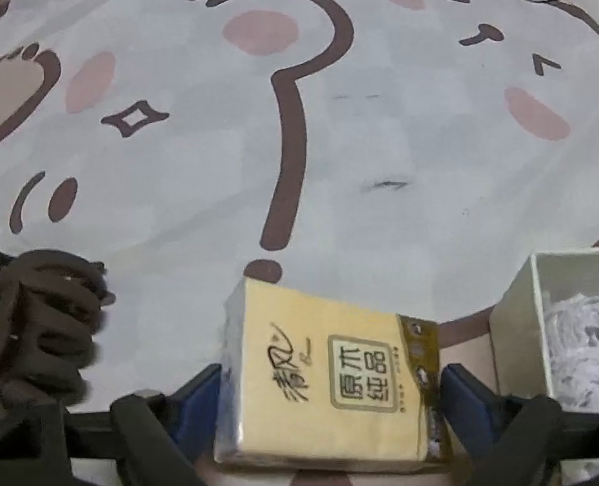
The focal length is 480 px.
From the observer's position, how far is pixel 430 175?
0.711ft

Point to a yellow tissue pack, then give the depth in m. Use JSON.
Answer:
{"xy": [329, 387], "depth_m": 0.120}

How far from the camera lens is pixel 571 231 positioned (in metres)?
0.200

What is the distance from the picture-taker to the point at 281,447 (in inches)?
4.26

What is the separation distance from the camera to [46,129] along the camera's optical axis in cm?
23.6

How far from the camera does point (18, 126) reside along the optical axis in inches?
9.41

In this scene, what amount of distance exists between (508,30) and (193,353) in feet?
0.920

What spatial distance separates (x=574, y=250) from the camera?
138mm

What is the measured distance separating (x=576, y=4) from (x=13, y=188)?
15.97 inches

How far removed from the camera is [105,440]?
0.085 metres

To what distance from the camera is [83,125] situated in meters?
0.235

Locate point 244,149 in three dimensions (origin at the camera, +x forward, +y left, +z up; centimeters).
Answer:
(22.3, 2.6, 4.4)

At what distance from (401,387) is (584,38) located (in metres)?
0.298

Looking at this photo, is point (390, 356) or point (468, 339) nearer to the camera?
point (390, 356)

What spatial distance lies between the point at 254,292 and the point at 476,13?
271mm

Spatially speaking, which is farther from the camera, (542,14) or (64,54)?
(542,14)

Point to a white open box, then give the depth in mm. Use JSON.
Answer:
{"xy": [522, 310], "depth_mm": 144}

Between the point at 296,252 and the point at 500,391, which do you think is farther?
the point at 296,252

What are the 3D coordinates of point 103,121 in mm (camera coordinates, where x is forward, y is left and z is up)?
(236, 105, 65)
